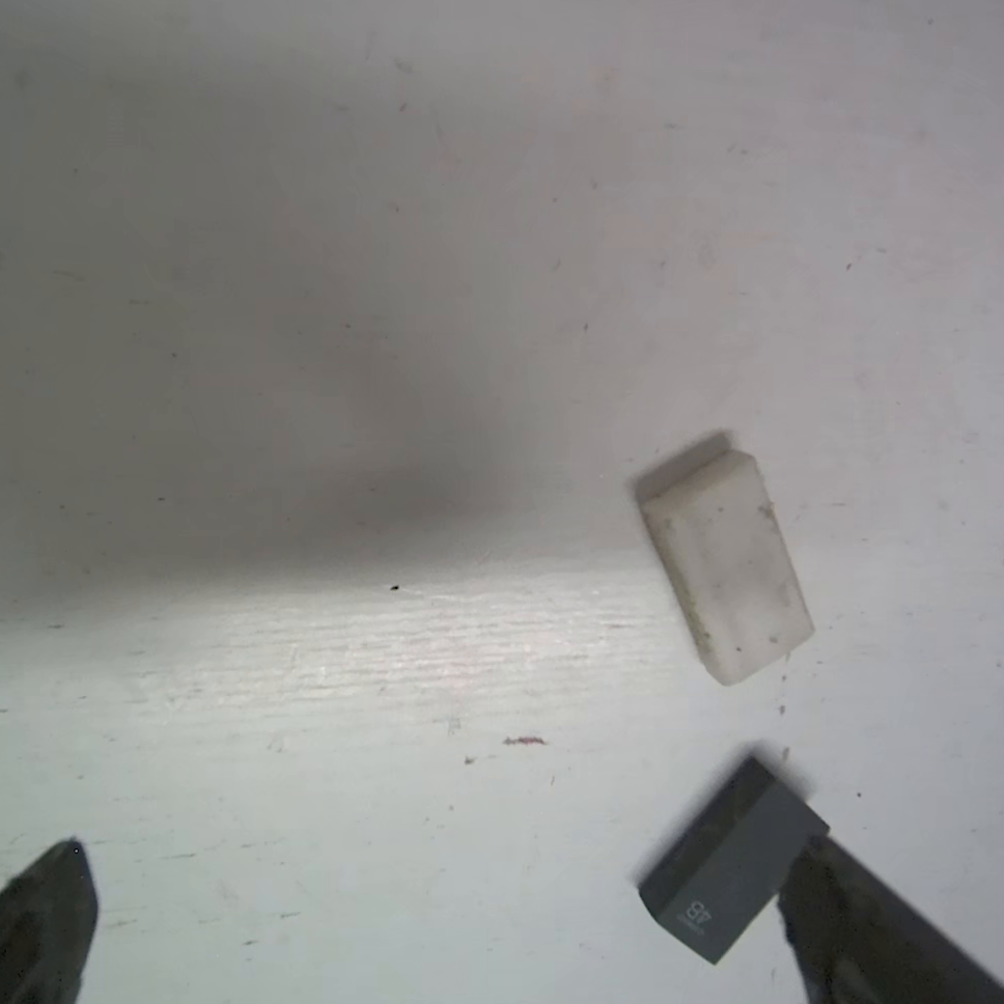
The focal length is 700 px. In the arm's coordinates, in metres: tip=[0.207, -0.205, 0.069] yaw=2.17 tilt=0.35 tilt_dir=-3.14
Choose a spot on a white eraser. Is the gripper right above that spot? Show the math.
White eraser: pixel (727, 557)
Where the gripper would land: (391, 678)
Error right in the image ≈ 0.072 m
Error up in the image ≈ 0.025 m
Image right, in the arm's axes = (cos(yaw), sin(yaw)) = (cos(2.17), sin(2.17)) = (-0.564, 0.826)
Image up, in the arm's axes = (-sin(yaw), cos(yaw)) = (-0.826, -0.564)
Move = error right × image right + error up × image up = 0.072 × (-0.564, 0.826) + 0.025 × (-0.826, -0.564) = (-0.061, 0.045) m
Goal = tip + move = (0.207, -0.205) + (-0.061, 0.045) = (0.146, -0.160) m
Distance to move = √((-0.061)² + 0.045²) = 0.076 m
Lined up (within 0.02 m)? 0.076 ≥ 0.02, so no
